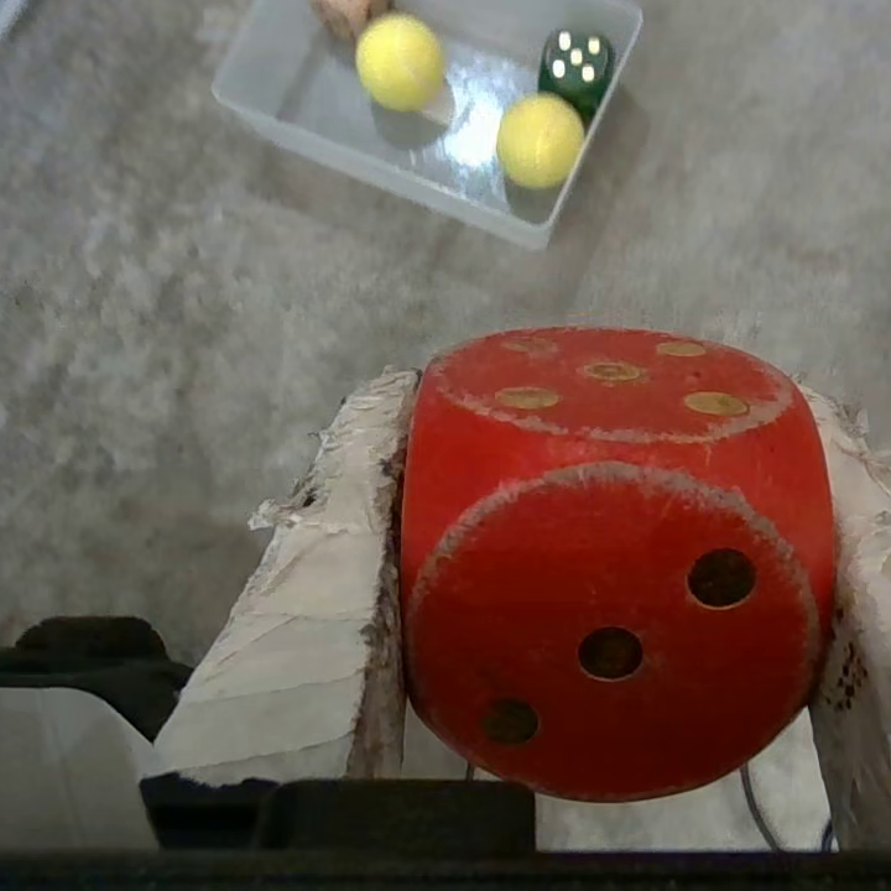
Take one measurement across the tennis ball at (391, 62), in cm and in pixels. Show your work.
Physical span ≈ 6.3 cm
Opposite edges: (357, 62), (443, 62)
Span in the image = 443 − 357 = 86 px
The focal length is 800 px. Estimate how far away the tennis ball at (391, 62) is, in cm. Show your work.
Distance from the camera = focal length × physical span ÷ span in the image = 800 × 6.3 ÷ 86 = 58.6 cm
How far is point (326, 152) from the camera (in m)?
0.592
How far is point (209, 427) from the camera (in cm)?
61.9
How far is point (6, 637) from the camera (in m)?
0.612
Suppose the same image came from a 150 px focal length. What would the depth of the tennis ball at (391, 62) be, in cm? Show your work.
Distance from the camera = focal length × physical span ÷ span in the image = 150 × 6.3 ÷ 86 = 11.0 cm
